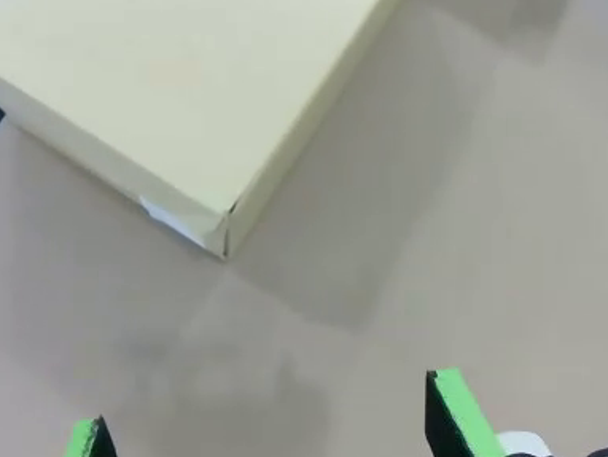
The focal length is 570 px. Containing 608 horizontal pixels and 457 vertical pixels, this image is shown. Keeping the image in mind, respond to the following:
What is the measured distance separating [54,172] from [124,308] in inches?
4.83

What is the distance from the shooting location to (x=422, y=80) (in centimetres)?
49.3

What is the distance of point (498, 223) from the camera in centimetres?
46.8

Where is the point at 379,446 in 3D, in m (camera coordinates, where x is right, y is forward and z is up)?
(0.059, 0.404, -0.161)

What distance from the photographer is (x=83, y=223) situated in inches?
16.26

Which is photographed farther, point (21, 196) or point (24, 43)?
point (21, 196)

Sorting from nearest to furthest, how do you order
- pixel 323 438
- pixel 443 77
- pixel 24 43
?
pixel 24 43 → pixel 323 438 → pixel 443 77

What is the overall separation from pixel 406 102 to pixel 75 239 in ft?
0.969

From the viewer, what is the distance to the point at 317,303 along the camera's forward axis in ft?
1.397

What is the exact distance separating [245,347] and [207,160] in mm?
156

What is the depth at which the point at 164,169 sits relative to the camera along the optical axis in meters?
0.311

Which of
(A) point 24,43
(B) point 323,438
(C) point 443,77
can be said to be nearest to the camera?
(A) point 24,43

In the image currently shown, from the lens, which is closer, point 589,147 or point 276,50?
point 276,50

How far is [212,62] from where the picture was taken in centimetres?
33.3

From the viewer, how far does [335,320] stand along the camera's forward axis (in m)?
0.424

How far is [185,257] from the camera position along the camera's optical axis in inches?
16.50

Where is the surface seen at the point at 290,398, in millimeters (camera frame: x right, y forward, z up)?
(-8, 404, -123)

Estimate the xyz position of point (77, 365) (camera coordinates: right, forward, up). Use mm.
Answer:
(-163, 385, -100)

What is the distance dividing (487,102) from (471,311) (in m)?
0.190

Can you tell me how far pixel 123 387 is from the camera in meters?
0.387

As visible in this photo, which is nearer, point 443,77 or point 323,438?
point 323,438

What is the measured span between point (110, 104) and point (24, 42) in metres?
0.076

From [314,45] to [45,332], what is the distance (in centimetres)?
27.7
